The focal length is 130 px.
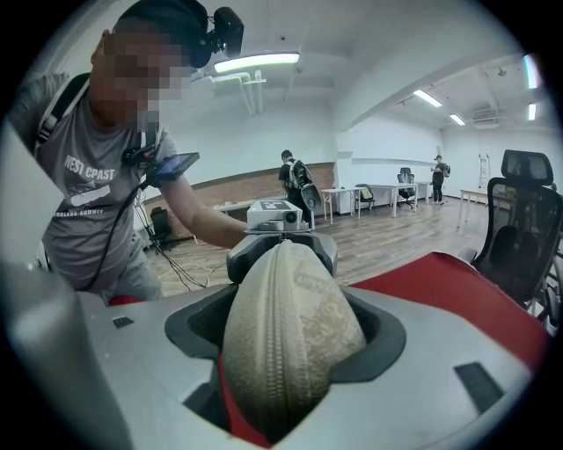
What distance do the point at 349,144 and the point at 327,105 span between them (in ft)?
4.32

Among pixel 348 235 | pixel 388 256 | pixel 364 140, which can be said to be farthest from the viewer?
pixel 364 140

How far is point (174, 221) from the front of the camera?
3.51 meters

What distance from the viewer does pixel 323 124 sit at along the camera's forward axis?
10.053ft

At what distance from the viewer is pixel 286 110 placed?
2.89 metres

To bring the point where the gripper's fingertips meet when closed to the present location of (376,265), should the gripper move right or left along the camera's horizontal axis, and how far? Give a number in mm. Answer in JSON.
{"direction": "right", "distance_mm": 1268}

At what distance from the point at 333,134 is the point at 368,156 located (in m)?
1.25

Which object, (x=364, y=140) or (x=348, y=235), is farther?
(x=364, y=140)

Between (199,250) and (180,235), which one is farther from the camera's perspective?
(180,235)

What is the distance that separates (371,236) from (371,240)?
15.3 centimetres

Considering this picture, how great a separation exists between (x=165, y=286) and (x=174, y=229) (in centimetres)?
264.2

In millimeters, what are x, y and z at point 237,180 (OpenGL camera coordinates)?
(-1196, 1141, -3423)

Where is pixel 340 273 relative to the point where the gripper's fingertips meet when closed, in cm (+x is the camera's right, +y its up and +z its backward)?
(74.8, -59.4, -140.7)

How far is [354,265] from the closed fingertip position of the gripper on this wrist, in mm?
1859

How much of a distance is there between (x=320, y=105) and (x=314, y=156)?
1572 mm

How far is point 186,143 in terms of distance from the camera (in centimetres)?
287.9

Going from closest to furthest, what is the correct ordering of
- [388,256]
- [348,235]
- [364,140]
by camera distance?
[388,256], [348,235], [364,140]

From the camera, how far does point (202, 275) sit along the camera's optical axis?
1.88m

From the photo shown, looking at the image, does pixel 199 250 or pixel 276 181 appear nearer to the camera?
pixel 199 250

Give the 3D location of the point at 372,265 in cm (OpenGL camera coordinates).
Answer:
(120.4, -58.0, -150.5)

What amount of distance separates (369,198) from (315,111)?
2.85 metres

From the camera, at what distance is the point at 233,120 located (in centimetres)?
285.4

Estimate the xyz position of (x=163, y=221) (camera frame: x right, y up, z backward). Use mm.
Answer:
(-3366, 10, -3011)

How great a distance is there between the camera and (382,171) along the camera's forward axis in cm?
355.4

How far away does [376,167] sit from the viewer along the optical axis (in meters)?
3.51

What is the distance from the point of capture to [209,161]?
3112mm

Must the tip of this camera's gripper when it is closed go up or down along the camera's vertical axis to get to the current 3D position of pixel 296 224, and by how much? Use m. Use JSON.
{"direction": "up", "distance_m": 0.049}
